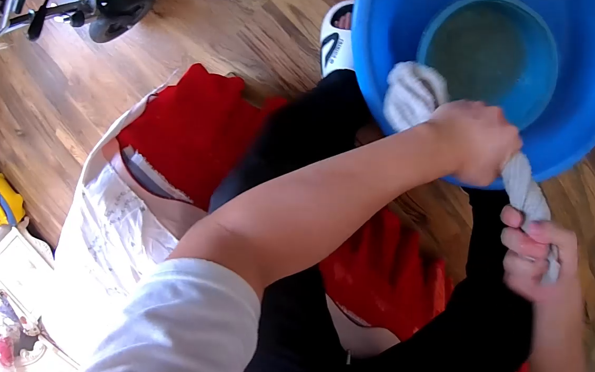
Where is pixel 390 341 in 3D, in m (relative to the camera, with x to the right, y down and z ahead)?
(0.175, 0.312, 0.566)

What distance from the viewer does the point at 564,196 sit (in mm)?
752

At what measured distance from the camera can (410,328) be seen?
2.116ft

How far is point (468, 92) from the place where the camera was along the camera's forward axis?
1.895ft

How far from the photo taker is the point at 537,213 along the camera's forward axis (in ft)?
0.819

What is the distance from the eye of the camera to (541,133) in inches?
23.22

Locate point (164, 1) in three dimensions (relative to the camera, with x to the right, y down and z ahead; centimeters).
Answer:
(-35.2, -45.8, 67.4)

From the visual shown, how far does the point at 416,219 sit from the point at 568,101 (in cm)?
53.0

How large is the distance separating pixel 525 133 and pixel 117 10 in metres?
0.959

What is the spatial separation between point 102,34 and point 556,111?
1064mm

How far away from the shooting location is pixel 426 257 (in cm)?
83.8

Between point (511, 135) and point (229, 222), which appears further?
point (511, 135)

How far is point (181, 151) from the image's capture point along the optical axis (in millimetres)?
468

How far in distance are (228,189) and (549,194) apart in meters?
0.952

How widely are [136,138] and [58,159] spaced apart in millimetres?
1131

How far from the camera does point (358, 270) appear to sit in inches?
26.16

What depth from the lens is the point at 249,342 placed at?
196mm

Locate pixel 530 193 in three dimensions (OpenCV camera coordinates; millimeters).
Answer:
(233, 14, 263)

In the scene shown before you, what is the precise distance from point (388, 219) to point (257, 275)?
648 millimetres
